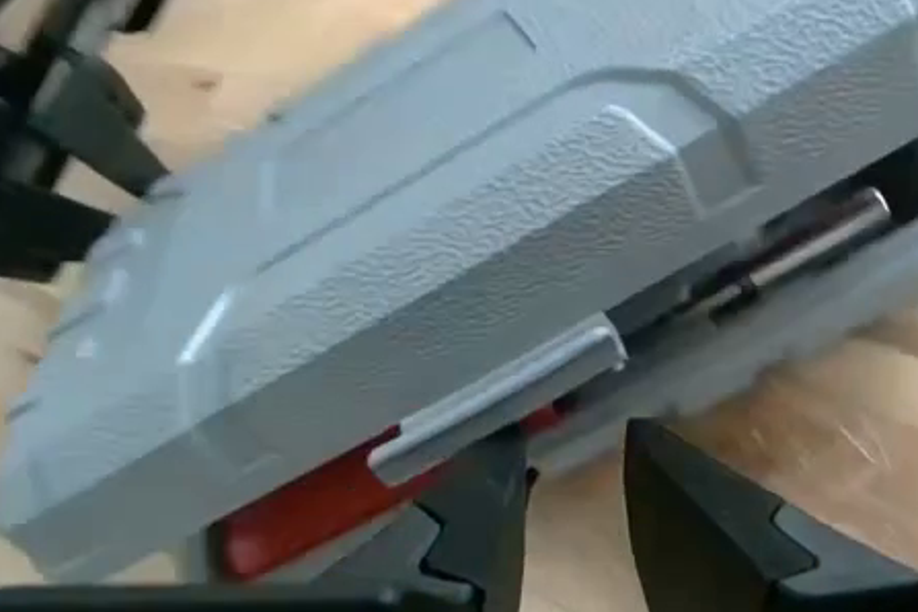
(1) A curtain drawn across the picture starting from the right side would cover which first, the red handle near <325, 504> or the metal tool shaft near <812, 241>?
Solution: the metal tool shaft
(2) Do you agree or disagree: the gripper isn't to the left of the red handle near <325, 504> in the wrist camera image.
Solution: agree
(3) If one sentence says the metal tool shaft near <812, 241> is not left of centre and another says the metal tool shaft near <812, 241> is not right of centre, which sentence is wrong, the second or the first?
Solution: the second
